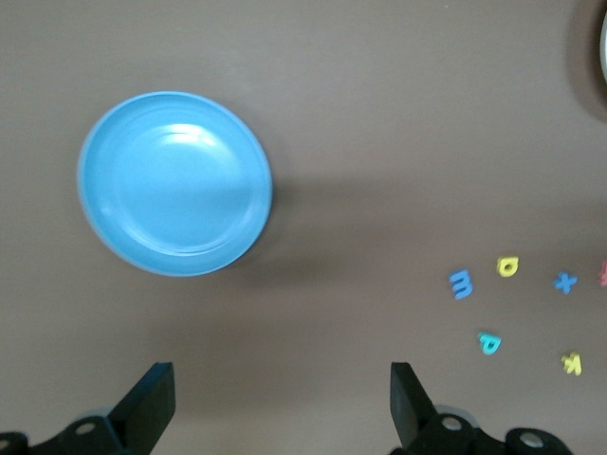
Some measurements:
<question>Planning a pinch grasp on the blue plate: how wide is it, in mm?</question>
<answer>199</answer>
